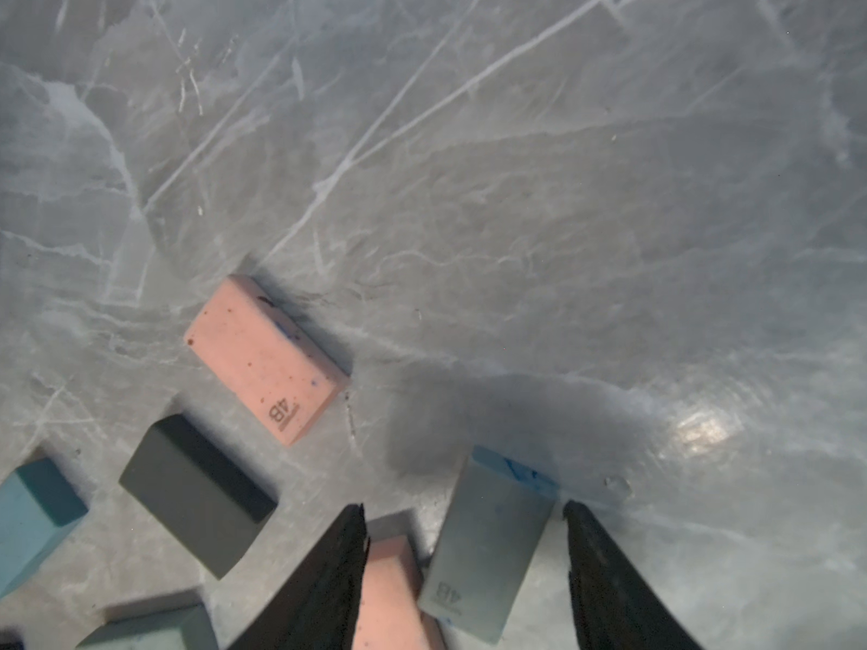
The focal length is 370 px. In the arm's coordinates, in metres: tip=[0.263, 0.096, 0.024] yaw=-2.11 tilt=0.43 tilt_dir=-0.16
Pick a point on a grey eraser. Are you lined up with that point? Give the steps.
Grey eraser: at (486, 551)
Going straight down, the gripper lands at: (471, 512)
Offset right in the image ≈ 0.004 m
Offset up in the image ≈ -0.010 m
Image right, in the arm's axes = (cos(yaw), sin(yaw)) = (cos(-2.11), sin(-2.11)) = (-0.513, -0.858)
Image up, in the arm's axes = (-sin(yaw), cos(yaw)) = (0.858, -0.513)
Move = offset right * image right + offset up * image up = 0.004 * (-0.513, -0.858) + (-0.010) * (0.858, -0.513) = (-0.011, 0.002) m
Goal = tip + move = (0.263, 0.096) + (-0.011, 0.002) = (0.252, 0.098) m
Length of the move = sqrt((-0.011)^2 + 0.002^2) = 0.011 m
Lined up (within 0.02 m)? 0.011 < 0.02, so yes
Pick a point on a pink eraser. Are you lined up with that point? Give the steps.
Pink eraser: at (391, 592)
Going straight down, the gripper lands at: (471, 512)
Offset right in the image ≈ -0.024 m
Offset up in the image ≈ -0.025 m
Image right, in the arm's axes = (cos(yaw), sin(yaw)) = (cos(-2.11), sin(-2.11)) = (-0.513, -0.858)
Image up, in the arm's axes = (-sin(yaw), cos(yaw)) = (0.858, -0.513)
Move = offset right * image right + offset up * image up = -0.024 * (-0.513, -0.858) + (-0.025) * (0.858, -0.513) = (-0.009, 0.033) m
Goal = tip + move = (0.263, 0.096) + (-0.009, 0.033) = (0.254, 0.129) m
Length of the move = sqrt((-0.009)^2 + 0.033^2) = 0.034 m
Lined up (within 0.02 m)? 0.034 >= 0.02, so no
